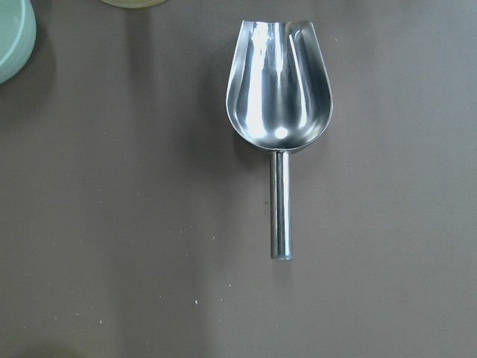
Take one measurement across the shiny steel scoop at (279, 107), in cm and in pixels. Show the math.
Physical size: about 23.5 cm
Endpoints: (279, 22), (279, 259)
Size in the image = 259 - 22 = 237 px
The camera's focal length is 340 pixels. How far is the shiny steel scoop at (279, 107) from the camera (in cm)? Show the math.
Distance = focal length * physical size / size in the image = 340 * 23.5 / 237 = 33.7 cm
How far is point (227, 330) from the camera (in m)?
0.343
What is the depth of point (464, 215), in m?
0.348
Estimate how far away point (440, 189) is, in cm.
35.0
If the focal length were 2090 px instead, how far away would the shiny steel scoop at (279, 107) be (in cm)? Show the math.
Distance = focal length * physical size / size in the image = 2090 * 23.5 / 237 = 207.2 cm
